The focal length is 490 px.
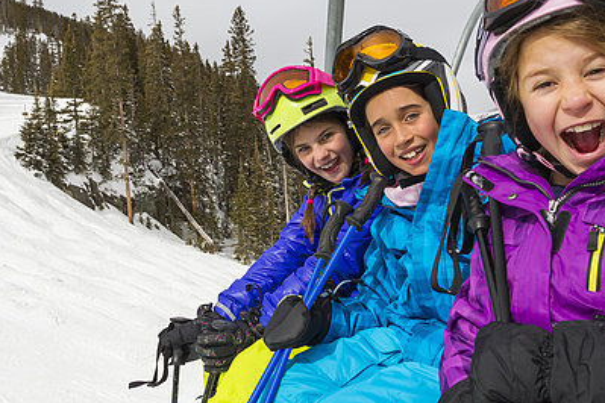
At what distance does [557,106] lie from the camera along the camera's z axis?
4.01 feet

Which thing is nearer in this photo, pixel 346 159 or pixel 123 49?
pixel 346 159

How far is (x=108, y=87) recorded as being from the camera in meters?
26.7

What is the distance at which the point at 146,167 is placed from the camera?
32452mm

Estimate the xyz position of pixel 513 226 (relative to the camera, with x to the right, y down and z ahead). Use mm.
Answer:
(621, 73, 1426)

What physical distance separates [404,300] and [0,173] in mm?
13669

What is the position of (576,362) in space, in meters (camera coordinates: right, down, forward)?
(0.56, 0.33, 1.00)

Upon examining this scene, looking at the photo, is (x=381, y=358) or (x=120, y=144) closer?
(x=381, y=358)

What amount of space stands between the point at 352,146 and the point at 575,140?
1.88 m

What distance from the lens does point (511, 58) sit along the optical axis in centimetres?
137

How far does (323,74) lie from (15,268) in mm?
5992

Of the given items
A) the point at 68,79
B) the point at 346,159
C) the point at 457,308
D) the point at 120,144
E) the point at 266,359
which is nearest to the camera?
the point at 457,308

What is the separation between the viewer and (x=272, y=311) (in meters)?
2.89

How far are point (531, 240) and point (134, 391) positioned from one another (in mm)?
3840

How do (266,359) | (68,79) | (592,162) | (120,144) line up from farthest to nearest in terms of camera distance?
(68,79), (120,144), (266,359), (592,162)

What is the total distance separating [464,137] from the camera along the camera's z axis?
6.33 ft

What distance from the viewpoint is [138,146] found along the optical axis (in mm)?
31372

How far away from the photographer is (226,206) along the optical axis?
39610mm

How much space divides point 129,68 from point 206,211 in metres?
10.8

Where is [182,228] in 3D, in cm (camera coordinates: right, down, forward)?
(-761, 166, 3230)

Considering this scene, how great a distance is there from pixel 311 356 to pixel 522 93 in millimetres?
1517

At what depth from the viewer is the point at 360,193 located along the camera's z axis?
2622mm

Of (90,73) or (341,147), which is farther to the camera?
(90,73)
